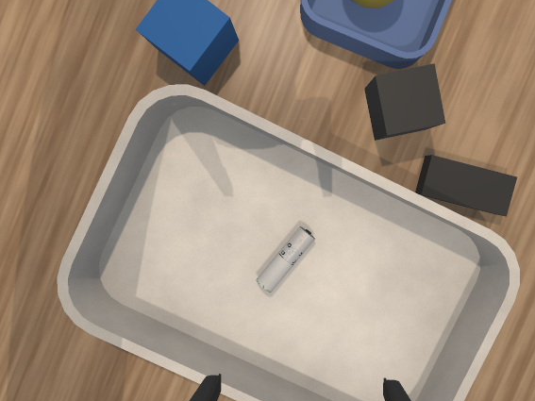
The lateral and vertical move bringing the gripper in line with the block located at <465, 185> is 0.114 m to the right and 0.065 m up.
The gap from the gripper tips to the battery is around 0.136 m.
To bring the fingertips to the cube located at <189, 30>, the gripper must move 0.071 m to the left, 0.162 m up and 0.111 m forward.
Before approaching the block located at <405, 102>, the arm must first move 0.064 m to the right and 0.119 m up.
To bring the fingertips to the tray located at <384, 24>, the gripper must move 0.057 m to the right, 0.180 m up and 0.154 m forward.
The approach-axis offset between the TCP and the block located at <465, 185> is 0.142 m.
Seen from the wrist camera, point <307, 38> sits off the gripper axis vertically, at 0.171 m up.
